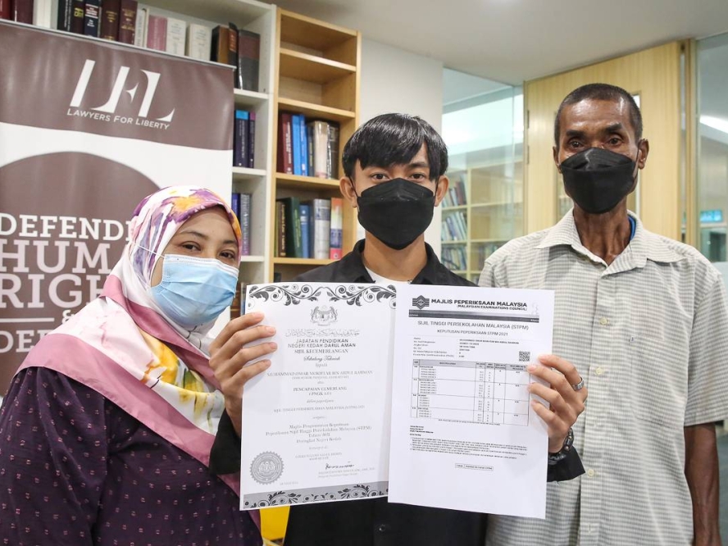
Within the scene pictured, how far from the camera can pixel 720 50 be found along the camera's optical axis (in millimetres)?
3840

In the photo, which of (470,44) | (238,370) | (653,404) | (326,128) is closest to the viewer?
(238,370)

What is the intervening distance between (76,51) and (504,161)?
3839 mm

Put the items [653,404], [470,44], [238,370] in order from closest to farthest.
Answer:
1. [238,370]
2. [653,404]
3. [470,44]

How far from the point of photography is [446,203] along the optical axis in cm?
564

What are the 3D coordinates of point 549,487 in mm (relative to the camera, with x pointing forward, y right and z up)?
(1223, 425, -491)

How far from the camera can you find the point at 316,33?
11.2ft

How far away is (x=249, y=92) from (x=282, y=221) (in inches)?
30.3

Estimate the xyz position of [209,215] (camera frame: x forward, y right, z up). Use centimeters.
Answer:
(134, -39, 15)

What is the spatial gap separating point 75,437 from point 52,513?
0.48 ft

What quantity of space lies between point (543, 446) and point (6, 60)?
2584 mm

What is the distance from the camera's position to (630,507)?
3.88 ft

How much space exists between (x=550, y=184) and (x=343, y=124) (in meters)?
2.19

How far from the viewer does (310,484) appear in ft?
3.35

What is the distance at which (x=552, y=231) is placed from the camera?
1.36 meters

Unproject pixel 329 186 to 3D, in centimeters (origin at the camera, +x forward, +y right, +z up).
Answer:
(345, -22, 56)

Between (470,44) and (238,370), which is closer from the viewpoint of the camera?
(238,370)

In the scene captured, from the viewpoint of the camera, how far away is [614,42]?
397 centimetres

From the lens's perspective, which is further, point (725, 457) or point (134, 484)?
point (725, 457)

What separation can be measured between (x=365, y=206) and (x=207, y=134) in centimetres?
183

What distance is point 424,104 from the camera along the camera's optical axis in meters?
4.32

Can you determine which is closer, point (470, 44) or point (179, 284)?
point (179, 284)

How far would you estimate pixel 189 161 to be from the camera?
279cm
